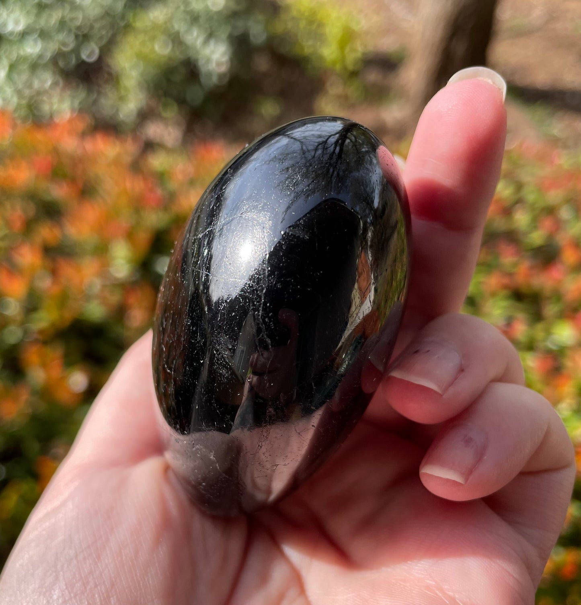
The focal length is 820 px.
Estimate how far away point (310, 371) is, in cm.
13.4
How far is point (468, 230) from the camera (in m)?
0.156
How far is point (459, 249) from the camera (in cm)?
15.8
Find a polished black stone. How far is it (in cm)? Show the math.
Pixel: (280, 310)
Endpoints: (213, 513), (343, 120)
Size in the image = sqrt((343 - 213)^2 + (513 - 120)^2) = 414 px
Real size ≈ 6.9 cm
Depth = focal length * real size / size in the image = 820 * 6.9 / 414 = 13.7 cm
